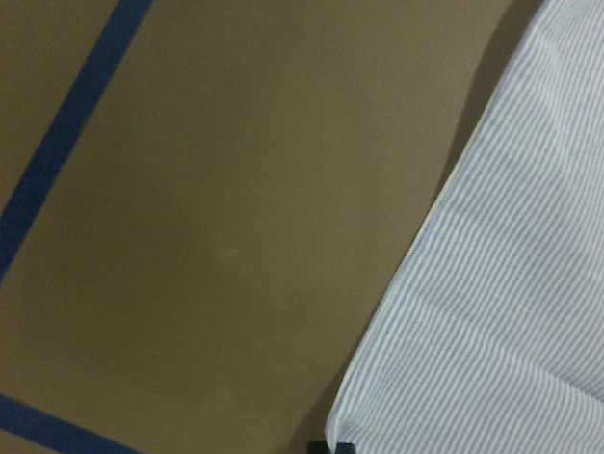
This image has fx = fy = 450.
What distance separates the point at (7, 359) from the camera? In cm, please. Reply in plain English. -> I'd say 14.4 centimeters.
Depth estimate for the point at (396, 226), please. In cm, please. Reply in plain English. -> Roughly 16.3 centimeters from the viewpoint.
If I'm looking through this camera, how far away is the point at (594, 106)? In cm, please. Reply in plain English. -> 17.8 centimeters, roughly.
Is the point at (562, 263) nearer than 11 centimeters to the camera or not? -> Nope.
